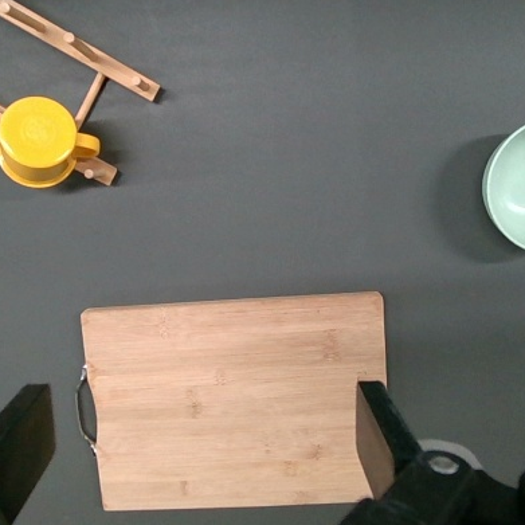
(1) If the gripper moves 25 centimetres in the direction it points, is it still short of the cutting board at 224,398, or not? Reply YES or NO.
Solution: YES
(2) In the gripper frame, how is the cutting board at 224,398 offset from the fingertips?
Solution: left by 0.6 centimetres, then down by 17.3 centimetres, then forward by 40.1 centimetres
